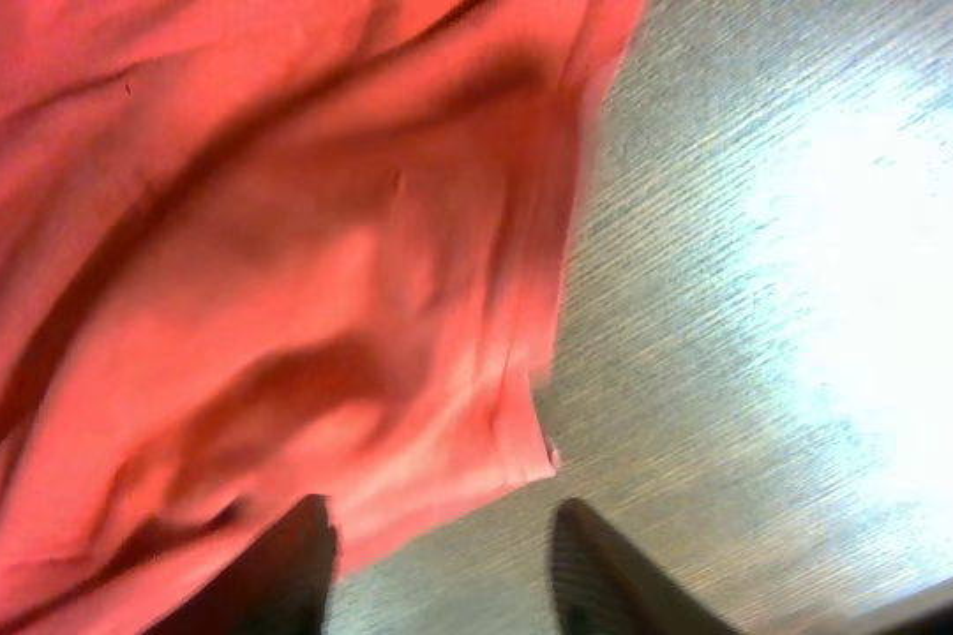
the cloth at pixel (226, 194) relative to gripper:
Left 0.070 m, then up 0.030 m, then forward 0.113 m.
